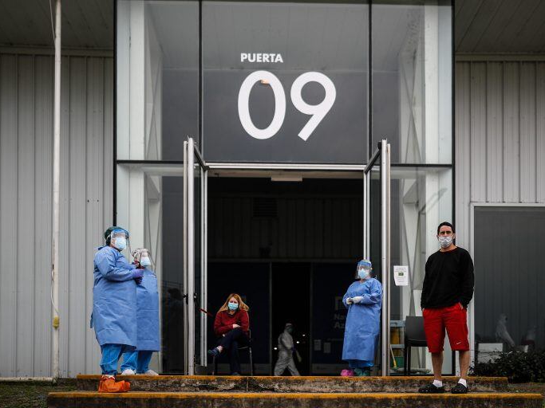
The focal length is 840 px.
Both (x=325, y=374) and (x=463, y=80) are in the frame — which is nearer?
(x=463, y=80)

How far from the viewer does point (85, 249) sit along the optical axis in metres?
12.0

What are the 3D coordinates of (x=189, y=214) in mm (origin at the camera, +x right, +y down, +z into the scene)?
(-806, 105, 8216)

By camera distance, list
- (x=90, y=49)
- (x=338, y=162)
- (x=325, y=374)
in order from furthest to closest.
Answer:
(x=325, y=374)
(x=90, y=49)
(x=338, y=162)

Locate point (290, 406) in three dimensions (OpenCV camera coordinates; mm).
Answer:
(130, 1435, 5964)

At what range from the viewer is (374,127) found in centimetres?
976

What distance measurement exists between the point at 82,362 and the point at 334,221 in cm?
715

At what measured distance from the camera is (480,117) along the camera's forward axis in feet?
40.4

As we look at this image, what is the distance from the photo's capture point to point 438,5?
10.00 m

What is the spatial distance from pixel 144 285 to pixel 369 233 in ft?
9.39

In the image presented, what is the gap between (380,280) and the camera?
877 centimetres

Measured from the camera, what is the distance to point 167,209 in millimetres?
9550

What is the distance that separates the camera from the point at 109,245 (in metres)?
6.92

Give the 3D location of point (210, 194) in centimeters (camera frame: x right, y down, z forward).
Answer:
(-127, -19, 1721)

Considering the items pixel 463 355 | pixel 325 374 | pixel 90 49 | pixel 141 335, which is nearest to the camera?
pixel 463 355

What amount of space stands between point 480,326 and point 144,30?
6190 mm

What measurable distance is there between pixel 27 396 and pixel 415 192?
4.85 metres

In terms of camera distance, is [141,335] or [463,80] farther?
[463,80]

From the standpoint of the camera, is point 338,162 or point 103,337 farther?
point 338,162

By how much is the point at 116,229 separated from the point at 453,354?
4.42 m

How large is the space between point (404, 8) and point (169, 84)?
2930 mm

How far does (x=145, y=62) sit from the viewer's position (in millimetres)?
9726

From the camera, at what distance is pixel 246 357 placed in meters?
16.5
